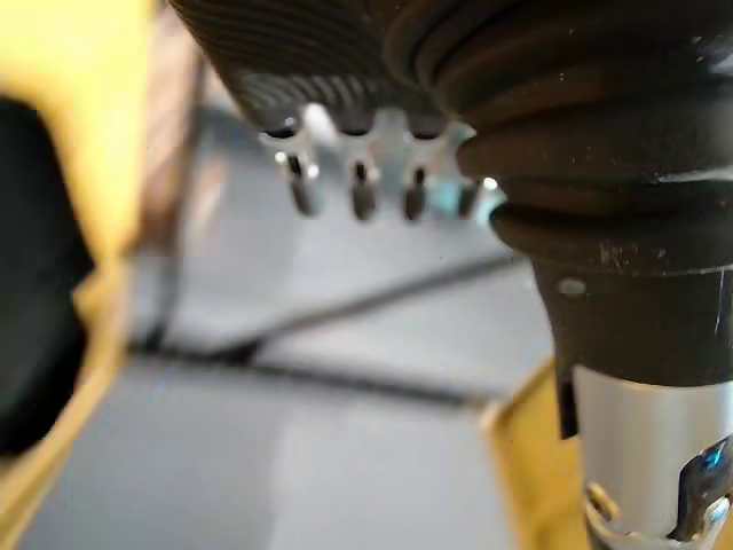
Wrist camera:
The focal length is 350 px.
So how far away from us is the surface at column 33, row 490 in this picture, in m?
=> approximately 0.33 m
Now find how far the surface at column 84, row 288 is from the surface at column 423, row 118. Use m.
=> approximately 0.36 m
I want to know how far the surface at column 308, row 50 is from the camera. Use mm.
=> approximately 78 mm
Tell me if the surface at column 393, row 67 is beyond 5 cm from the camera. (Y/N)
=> Y
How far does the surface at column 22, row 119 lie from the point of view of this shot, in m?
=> approximately 0.19 m
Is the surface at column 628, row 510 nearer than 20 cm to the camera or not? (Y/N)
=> Y
